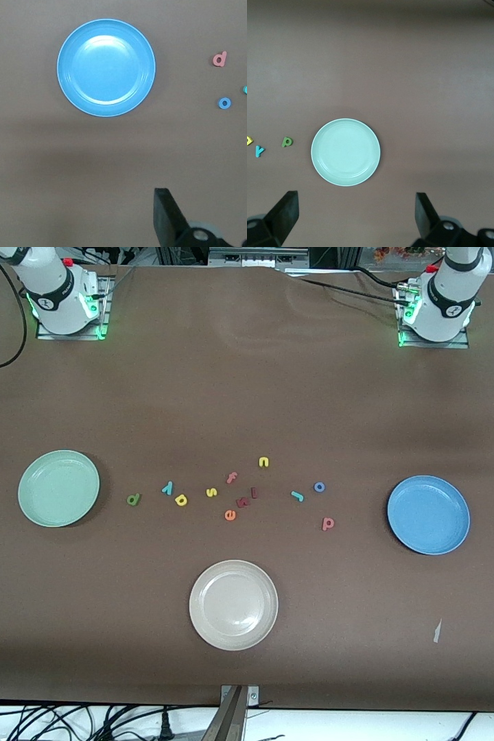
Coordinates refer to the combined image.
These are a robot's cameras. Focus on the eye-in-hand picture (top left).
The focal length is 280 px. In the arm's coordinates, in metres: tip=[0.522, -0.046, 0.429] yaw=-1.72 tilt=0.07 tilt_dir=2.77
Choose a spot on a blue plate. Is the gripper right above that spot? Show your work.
Blue plate: at (104, 67)
Where the gripper would land: (87, 86)
Offset right in the picture ≈ 0.037 m
Offset up in the picture ≈ 0.039 m
Picture right, in the arm's axes = (cos(yaw), sin(yaw)) = (cos(-1.72), sin(-1.72)) = (-0.149, -0.989)
Picture up, in the arm's axes = (-sin(yaw), cos(yaw)) = (0.989, -0.149)
Move = offset right * picture right + offset up * picture up = 0.037 * (-0.149, -0.989) + 0.039 * (0.989, -0.149) = (0.033, -0.042) m
Target = tip + move = (0.522, -0.046) + (0.033, -0.042) = (0.555, -0.088) m
Length of the move = sqrt(0.033^2 + (-0.042)^2) = 0.053 m
Lined up (within 0.02 m)? 0.053 >= 0.02, so no
